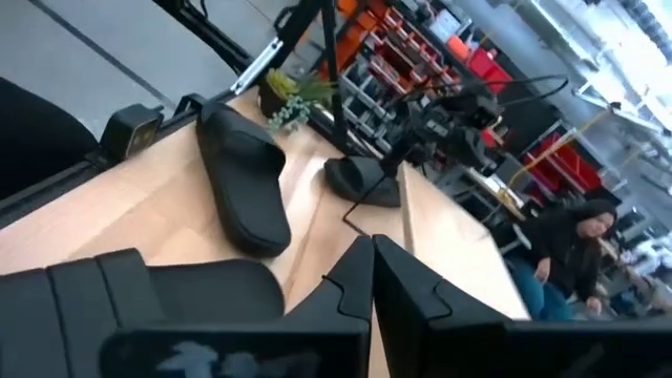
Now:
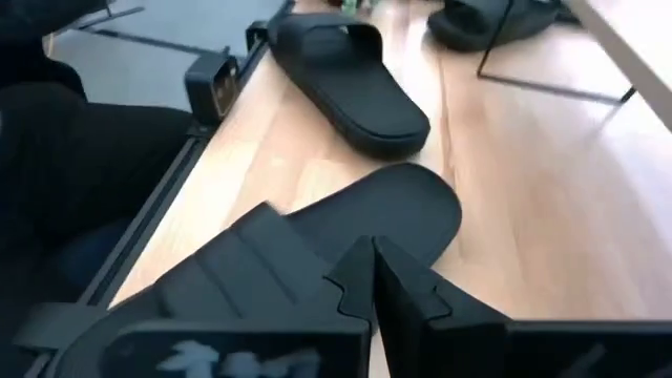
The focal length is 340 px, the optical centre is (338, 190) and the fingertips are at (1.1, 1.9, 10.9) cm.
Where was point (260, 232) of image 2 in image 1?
[119, 272]
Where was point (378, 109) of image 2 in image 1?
[258, 212]
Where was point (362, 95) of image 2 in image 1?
[252, 195]
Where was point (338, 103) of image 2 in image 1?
[230, 193]
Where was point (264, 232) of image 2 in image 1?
[122, 273]
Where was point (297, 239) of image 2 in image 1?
[150, 292]
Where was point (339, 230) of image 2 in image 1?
[184, 295]
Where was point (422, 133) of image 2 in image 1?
[282, 245]
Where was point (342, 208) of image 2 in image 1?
[195, 279]
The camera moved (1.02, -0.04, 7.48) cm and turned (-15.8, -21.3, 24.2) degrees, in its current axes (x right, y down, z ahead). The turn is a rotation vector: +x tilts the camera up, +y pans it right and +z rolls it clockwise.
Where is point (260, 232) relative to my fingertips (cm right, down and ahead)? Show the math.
Same point in image 1: (119, 272)
Lens distortion: small
Corrected for the turn = (119, 272) rotated by (15.8, 21.3, -24.2) degrees = (296, 218)
Disparity in x = 296 - 260 = 36 px
Pixels from centre = 296 - 338 = -42 px
Depth = (focal length × move right - pixels from centre × move ahead) / disparity = (340 × 1.02 - (-42) × 7.48) / 36 = (346.8 - (-314.16)) / 36 = 660.96 / 36 = 18.4 cm
Right of the camera = (x - centre x) × depth / focal length = (260 - 338) × 18.4 / 340 = -4.2 cm
Down from the camera = (y - centre y) × depth / focal length = (232 - 190) × 18.4 / 340 = 2.3 cm
Offset = (right, down, depth) - fingertips = (-4.2, 2.3, 18.4) - (1.1, 1.9, 10.9) = (-5.3, 0.4, 7.5) cm
Would the fingertips close on that exact spot? no
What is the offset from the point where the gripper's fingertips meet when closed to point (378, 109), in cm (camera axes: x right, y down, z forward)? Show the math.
Same point in image 1: (258, 212)
Lens distortion: small
Corrected for the turn = (258, 212) rotated by (15.8, 21.3, -24.2) degrees = (379, 124)
Disparity in y = 124 - 109 = 15 px
Pixels from centre = 124 - 190 = -66 px
Depth = (focal length × move down - pixels from centre × move ahead) / disparity = (340 × (-0.04) - (-66) × 7.48) / 15 = (-13.6 - (-493.68)) / 15 = 480.08 / 15 = 32.0 cm
Right of the camera = (x - centre x) × depth / focal length = (378 - 338) × 32.0 / 340 = 3.8 cm
Down from the camera = (y - centre y) × depth / focal length = (109 - 190) × 32.0 / 340 = -7.6 cm
Offset = (right, down, depth) - fingertips = (3.8, -7.6, 32.0) - (1.1, 1.9, 10.9) = (2.7, -9.5, 21.1) cm
Would the fingertips close on that exact spot? no
